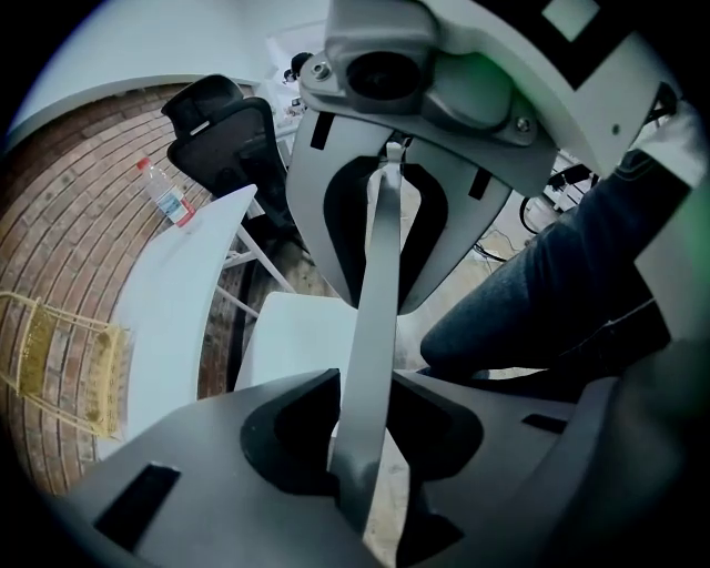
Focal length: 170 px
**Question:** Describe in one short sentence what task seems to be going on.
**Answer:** The gripper seems to be holding or handling a long, flat, silvery strip between its jaws, though the goal isn't clear.

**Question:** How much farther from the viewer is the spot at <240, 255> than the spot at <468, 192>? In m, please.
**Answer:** 0.513

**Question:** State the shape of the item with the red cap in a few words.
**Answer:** Roughly cylindrical, narrowing towards the cap

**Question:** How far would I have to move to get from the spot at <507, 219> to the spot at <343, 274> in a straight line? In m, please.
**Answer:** 2.019

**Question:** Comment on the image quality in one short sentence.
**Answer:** The photo has strong fisheye distortion, with dark corners and a slightly soft, cool-toned look.

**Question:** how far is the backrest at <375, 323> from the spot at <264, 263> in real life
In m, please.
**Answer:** 0.669

